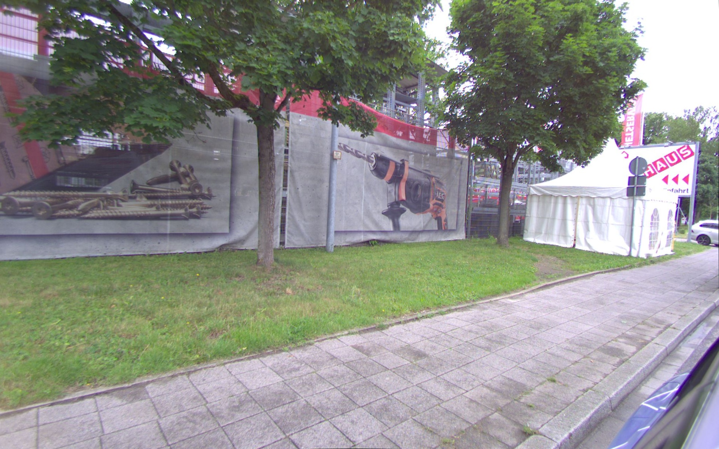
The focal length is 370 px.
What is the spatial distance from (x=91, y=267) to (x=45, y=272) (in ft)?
1.93

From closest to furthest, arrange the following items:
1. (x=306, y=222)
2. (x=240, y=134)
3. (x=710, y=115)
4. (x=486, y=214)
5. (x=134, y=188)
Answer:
1. (x=134, y=188)
2. (x=240, y=134)
3. (x=306, y=222)
4. (x=486, y=214)
5. (x=710, y=115)

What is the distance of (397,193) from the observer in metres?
11.9

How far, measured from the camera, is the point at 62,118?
4225 millimetres

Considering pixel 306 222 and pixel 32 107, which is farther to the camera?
pixel 306 222

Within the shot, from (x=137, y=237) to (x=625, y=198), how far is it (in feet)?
48.4

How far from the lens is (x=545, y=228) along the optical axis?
590 inches

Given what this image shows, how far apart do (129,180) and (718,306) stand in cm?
1103

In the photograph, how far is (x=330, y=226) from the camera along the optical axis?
9.50 metres

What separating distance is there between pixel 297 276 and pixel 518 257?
21.0ft

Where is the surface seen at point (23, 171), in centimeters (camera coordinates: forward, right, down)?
(619, -551, -79)

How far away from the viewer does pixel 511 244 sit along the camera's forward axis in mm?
12317

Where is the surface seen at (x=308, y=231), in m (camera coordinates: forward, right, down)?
(9.85, -1.22, 0.29)

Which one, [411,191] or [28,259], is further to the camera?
[411,191]

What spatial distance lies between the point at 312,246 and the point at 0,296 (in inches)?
252

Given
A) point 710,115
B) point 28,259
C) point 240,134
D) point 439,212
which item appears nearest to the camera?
point 28,259

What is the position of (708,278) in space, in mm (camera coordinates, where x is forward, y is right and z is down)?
(9183, 8733, 1396)

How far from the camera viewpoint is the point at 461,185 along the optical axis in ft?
46.2

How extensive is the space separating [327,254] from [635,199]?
431 inches

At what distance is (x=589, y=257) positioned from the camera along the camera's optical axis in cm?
1074

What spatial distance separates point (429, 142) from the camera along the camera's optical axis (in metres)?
12.7

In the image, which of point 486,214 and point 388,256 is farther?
point 486,214

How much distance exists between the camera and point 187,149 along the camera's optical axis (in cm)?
777
